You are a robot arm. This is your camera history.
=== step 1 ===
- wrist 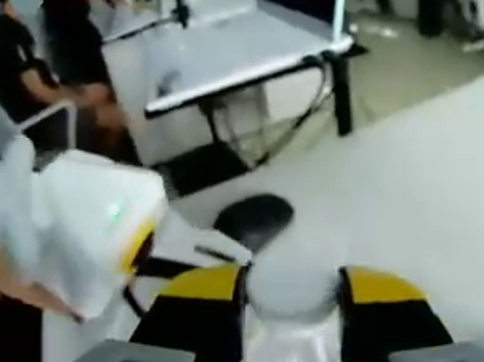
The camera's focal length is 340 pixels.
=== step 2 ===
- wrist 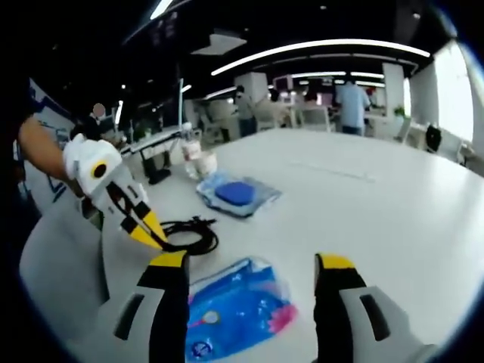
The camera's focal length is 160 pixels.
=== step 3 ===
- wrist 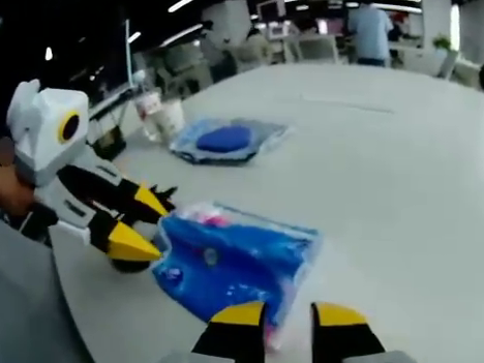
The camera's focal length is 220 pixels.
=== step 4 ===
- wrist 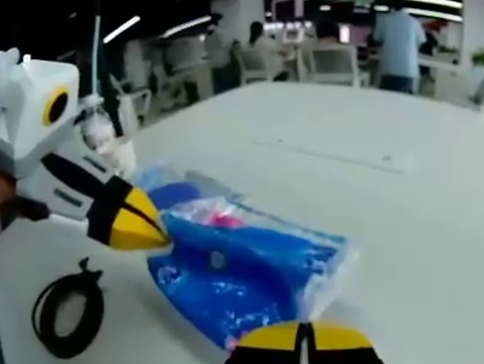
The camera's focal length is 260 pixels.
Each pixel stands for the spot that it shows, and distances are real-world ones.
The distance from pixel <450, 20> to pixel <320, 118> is 209 inches.
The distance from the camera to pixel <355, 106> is 24 inches.
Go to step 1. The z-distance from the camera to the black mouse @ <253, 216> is 14 inches.
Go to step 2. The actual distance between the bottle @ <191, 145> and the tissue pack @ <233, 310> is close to 17 inches.
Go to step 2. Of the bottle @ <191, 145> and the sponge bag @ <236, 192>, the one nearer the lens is the sponge bag.
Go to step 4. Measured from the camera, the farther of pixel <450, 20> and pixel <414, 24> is pixel <450, 20>.
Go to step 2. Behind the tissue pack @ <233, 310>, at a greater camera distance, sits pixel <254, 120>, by 124 inches.
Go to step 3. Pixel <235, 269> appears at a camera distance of 6 inches.
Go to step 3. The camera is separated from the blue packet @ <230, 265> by 6 inches.
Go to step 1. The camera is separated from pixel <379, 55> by 106 inches.
